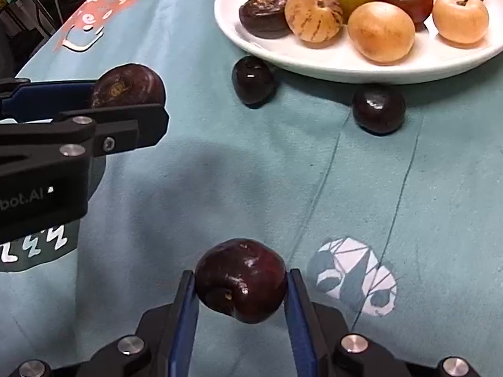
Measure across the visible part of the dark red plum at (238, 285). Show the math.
Real span ≈ 2.8 cm
Edges: (227, 315), (256, 241)
Apparent span = √((256 - 227)² + (315 - 241)²) = 79 px
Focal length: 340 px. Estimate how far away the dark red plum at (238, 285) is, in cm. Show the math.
Distance from the camera = focal length · real span / apparent span = 340 · 2.8 / 79 = 12.1 cm
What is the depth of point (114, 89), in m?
0.145
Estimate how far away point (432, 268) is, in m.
0.145
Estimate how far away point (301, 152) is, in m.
0.200
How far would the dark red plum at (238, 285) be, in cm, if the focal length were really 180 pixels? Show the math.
Distance from the camera = focal length · real span / apparent span = 180 · 2.8 / 79 = 6.4 cm
